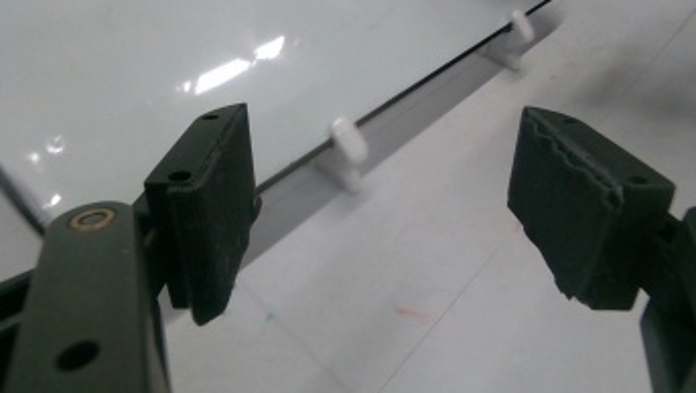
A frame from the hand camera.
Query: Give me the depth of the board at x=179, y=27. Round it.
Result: Roughly 7 in from the viewpoint.
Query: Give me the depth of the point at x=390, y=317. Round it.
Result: Roughly 7 in from the viewpoint.
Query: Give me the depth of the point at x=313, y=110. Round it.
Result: Roughly 8 in from the viewpoint.
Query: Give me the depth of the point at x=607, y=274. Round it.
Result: Roughly 3 in from the viewpoint.
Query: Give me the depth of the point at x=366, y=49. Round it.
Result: Roughly 9 in from the viewpoint.
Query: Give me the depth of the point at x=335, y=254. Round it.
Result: Roughly 8 in from the viewpoint.
